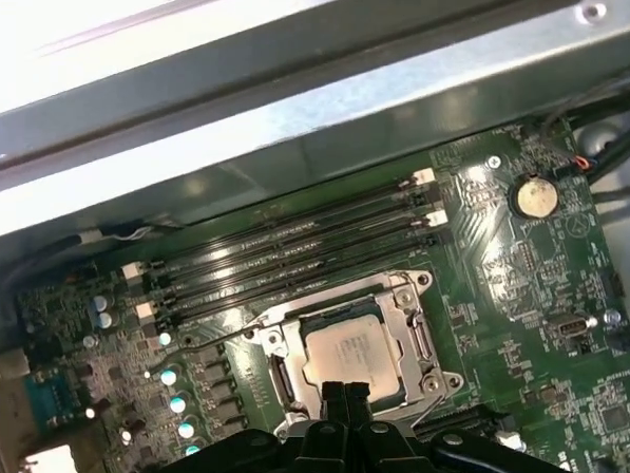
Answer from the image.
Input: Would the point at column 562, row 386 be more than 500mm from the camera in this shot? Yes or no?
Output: no
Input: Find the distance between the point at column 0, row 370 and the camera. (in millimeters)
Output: approx. 196mm
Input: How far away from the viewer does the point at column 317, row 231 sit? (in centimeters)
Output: approx. 21.5cm
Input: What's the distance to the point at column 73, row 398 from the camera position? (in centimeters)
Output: approx. 22.0cm
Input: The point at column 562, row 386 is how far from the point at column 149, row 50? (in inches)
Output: approx. 9.5in
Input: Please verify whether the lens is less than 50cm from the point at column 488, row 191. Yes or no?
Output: yes
